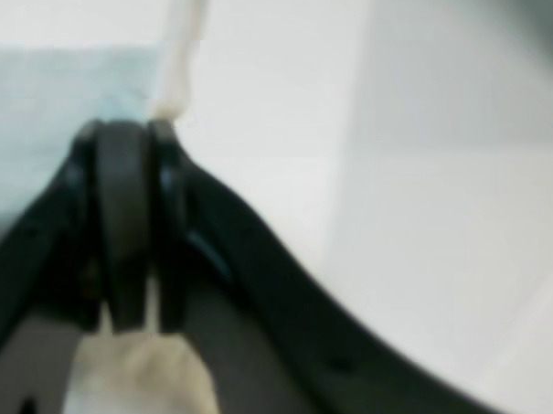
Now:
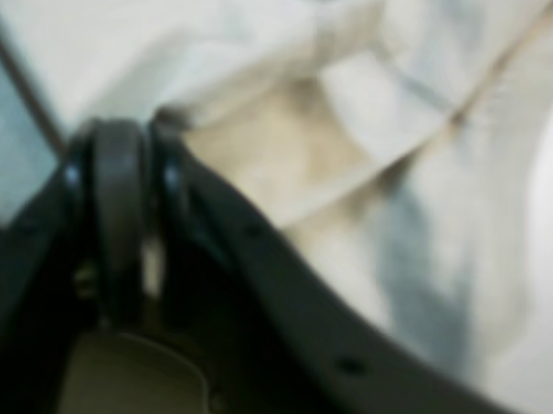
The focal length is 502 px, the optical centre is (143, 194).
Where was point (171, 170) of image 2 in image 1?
on the gripper
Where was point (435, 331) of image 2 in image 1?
out of view
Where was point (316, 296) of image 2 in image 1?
on the gripper
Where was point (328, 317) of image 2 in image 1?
on the gripper
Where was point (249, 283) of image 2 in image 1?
on the gripper
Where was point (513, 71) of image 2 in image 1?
out of view
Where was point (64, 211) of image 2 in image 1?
on the gripper
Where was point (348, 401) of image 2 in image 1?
on the gripper
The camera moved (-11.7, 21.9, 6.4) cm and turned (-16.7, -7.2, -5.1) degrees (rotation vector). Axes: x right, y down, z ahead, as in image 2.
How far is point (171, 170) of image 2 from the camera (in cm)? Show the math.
Match in image 1: it moves with the camera, so can't triangulate
Depth ≈ 10.0 cm
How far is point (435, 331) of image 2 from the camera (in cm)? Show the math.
Match in image 1: out of view, so can't triangulate
Depth ≈ 15.4 cm
